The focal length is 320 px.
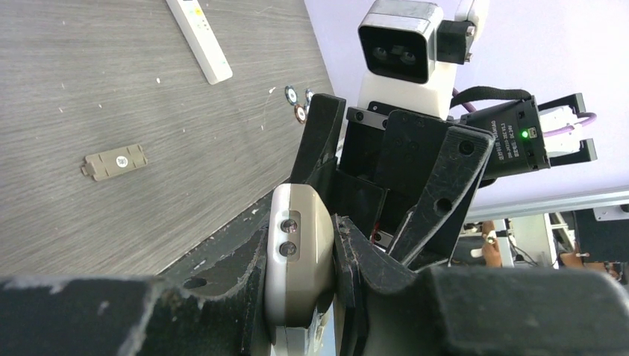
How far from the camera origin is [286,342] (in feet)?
0.32

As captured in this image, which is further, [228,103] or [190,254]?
[228,103]

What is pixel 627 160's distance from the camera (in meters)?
0.68

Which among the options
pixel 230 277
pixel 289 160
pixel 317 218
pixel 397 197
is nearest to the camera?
pixel 230 277

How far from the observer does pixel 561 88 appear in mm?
674

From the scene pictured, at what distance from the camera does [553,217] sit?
87.9cm

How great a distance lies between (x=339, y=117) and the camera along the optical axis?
0.673ft

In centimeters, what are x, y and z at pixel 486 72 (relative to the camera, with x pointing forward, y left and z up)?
(71.2, -38.2, 23.4)

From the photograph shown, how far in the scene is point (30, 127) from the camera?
25.7 cm

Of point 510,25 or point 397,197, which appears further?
point 510,25

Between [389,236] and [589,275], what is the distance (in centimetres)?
18.9

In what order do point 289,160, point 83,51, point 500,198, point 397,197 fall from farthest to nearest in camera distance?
point 500,198 → point 289,160 → point 83,51 → point 397,197

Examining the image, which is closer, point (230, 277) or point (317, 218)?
point (230, 277)

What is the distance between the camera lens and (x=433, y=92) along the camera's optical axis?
0.639ft

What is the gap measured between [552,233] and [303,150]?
932 millimetres

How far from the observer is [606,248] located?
0.82 meters

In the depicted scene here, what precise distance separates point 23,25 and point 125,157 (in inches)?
5.14

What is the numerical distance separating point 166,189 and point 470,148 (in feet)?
1.01

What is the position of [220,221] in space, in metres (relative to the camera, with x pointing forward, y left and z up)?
(0.412, 0.121, -0.055)

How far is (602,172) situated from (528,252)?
0.30 m

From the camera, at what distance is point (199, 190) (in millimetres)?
392

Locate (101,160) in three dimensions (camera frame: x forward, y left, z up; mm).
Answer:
(297, 198, 17)

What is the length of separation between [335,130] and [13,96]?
256 mm
